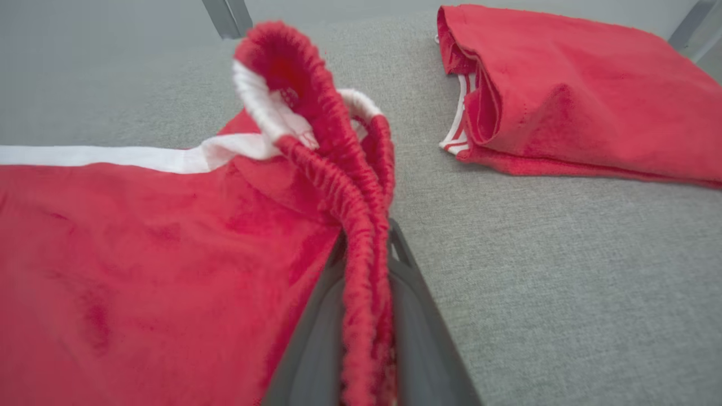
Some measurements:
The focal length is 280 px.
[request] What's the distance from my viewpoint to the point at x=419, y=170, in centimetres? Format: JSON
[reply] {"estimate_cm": 17.3}
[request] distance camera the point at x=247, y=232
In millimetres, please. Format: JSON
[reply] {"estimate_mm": 148}
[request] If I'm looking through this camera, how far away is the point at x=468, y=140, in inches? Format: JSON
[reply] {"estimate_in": 6.6}
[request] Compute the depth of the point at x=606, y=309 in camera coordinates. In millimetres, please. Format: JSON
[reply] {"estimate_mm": 128}
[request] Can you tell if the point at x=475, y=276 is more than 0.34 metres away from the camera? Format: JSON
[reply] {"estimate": false}
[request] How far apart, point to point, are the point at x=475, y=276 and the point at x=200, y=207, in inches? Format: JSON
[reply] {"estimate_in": 6.0}
